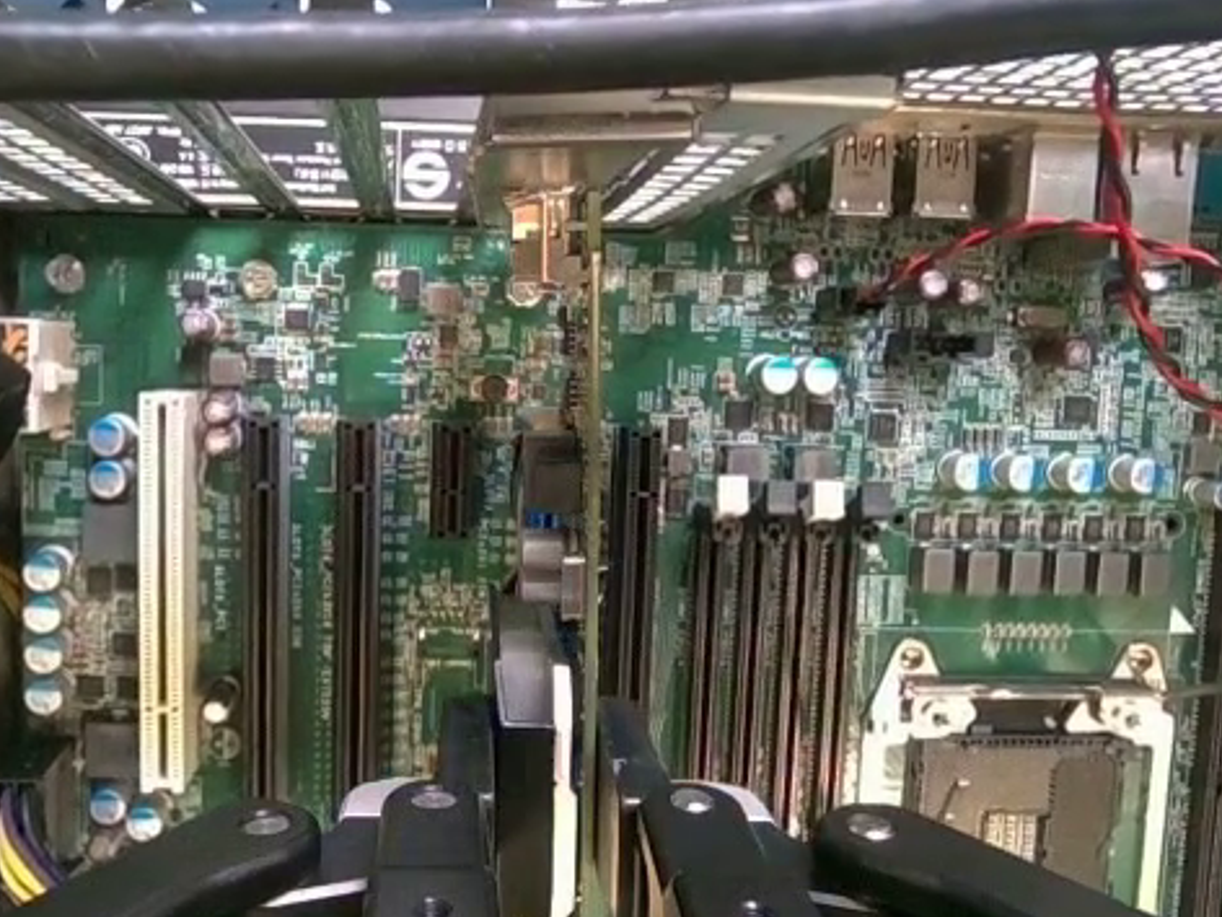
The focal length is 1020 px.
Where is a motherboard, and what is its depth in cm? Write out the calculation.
Pixel: (915, 527)
Opposite edges: (24, 510), (1211, 569)
Apparent size = √((1211 − 24)² + (569 − 510)²) = 1188 px
Physical size ≈ 27.3 cm
Distance = focal length × physical size ÷ apparent size = 1020 × 27.3 ÷ 1188 = 23.4 cm
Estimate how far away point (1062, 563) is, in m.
0.227
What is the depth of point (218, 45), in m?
0.077
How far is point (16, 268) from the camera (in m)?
0.221
